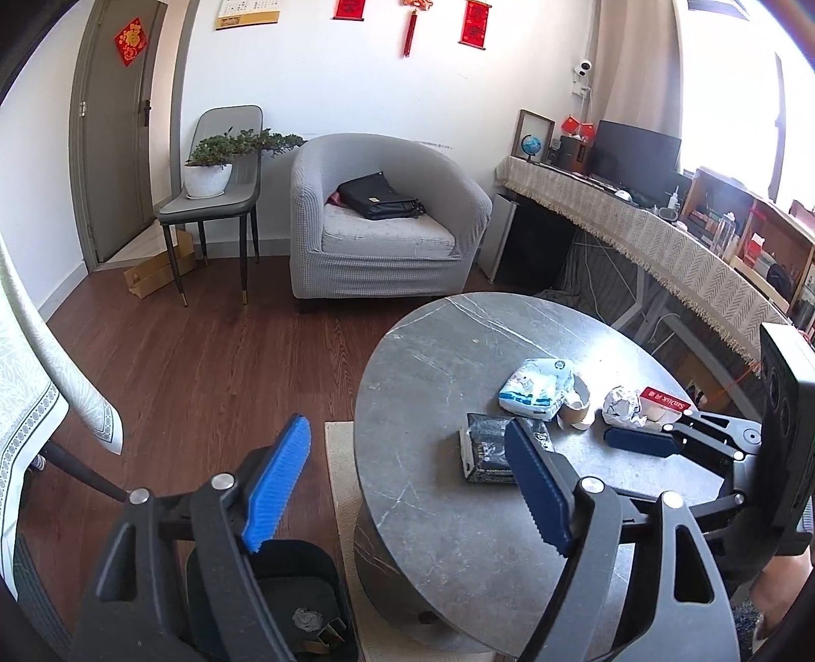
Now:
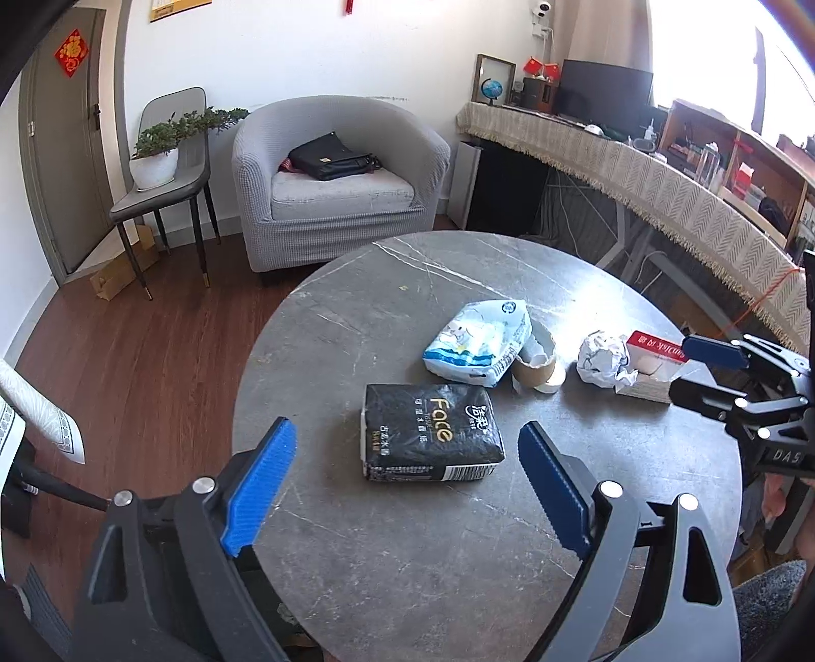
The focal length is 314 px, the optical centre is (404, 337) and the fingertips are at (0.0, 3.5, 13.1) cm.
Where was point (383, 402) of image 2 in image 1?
[480, 426]
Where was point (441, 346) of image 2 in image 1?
[512, 389]
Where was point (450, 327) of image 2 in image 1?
[516, 376]
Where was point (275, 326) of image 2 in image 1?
[378, 360]
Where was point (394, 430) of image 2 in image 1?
[490, 445]
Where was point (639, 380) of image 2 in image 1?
[647, 424]
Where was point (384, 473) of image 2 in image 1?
[482, 475]
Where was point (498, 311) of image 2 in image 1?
[552, 367]
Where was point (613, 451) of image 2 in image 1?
[625, 474]
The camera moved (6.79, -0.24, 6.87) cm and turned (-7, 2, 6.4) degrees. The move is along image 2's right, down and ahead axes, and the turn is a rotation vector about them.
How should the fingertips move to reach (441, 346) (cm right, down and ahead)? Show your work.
Same point in image 1: (512, 389)
Lens distortion: too large to triangulate
Depth ≈ 21.6 cm
Right of the camera = (x − centre x) × depth ÷ focal length = (441 − 404) × 21.6 ÷ 314 = 2.5 cm
Down from the camera = (y − centre y) × depth ÷ focal length = (346 − 337) × 21.6 ÷ 314 = 0.6 cm
From the fingertips = (right, down, depth) − fingertips = (2.5, 0.6, 21.6) − (0.0, 3.5, 13.1) = (2.5, -2.9, 8.5) cm
Between the fingers? no
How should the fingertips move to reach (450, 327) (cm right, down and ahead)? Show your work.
Same point in image 1: (516, 376)
Lens distortion: too large to triangulate
Depth ≈ 23.0 cm
Right of the camera = (x − centre x) × depth ÷ focal length = (450 − 404) × 23.0 ÷ 314 = 3.4 cm
Down from the camera = (y − centre y) × depth ÷ focal length = (327 − 337) × 23.0 ÷ 314 = -0.7 cm
From the fingertips = (right, down, depth) − fingertips = (3.4, -0.7, 23.0) − (0.0, 3.5, 13.1) = (3.4, -4.2, 9.9) cm
Between the fingers? no
